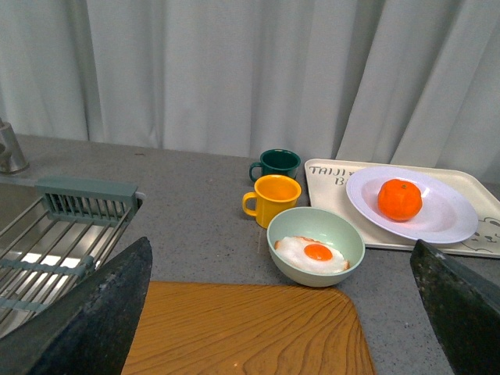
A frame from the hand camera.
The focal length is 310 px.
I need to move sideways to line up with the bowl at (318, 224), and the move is 0.096 m right.
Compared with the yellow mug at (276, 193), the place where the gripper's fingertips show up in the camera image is lower.
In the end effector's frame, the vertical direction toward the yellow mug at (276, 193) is down.
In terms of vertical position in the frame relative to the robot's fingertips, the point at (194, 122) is further up.
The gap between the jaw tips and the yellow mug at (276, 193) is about 0.429 m.
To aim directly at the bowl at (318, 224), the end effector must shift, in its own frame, down.
